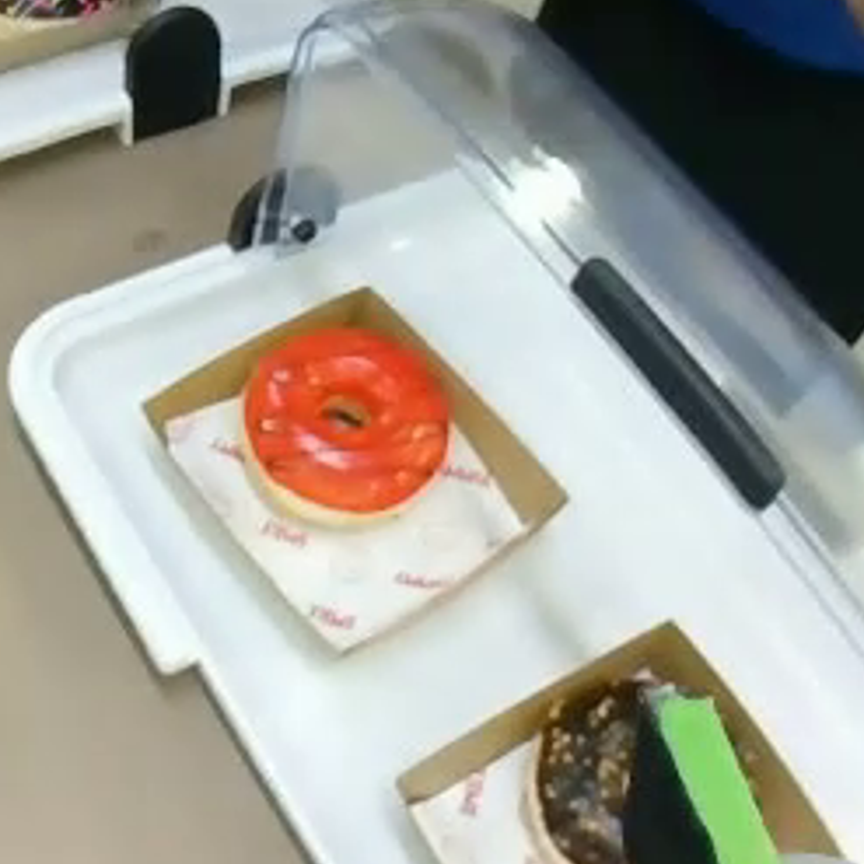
How much is the width of the red donut at (x=348, y=418)? No need to be exact. Say it as you would aloud.
nine centimetres
I want to know how far the red donut at (x=348, y=418) is from the camera. No need to be exact. Say it as you would aloud.
fifty-six centimetres
